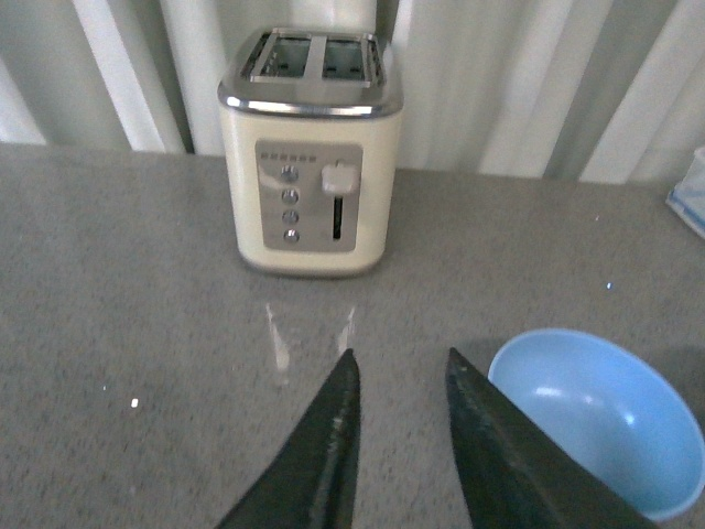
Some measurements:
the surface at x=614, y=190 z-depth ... 0.694 m
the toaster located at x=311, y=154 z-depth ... 0.375 m
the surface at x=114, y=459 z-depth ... 0.316 m
